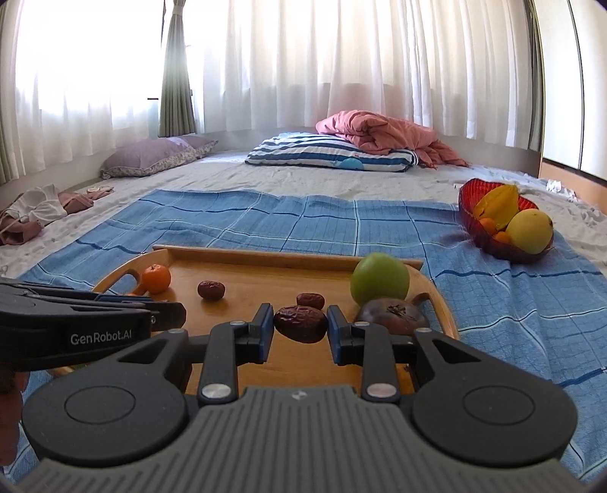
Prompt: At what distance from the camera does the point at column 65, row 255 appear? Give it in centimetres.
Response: Somewhere near 38.6 cm.

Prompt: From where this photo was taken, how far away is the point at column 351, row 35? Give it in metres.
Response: Maybe 1.284 m.

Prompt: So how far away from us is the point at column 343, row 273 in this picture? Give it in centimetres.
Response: Looks like 34.5 cm.

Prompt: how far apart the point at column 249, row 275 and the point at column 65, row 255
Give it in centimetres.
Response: That's roughly 37.1 cm.

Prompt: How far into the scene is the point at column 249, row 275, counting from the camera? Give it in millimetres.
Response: Its depth is about 344 mm.

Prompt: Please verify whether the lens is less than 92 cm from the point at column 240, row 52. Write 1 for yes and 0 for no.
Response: 0

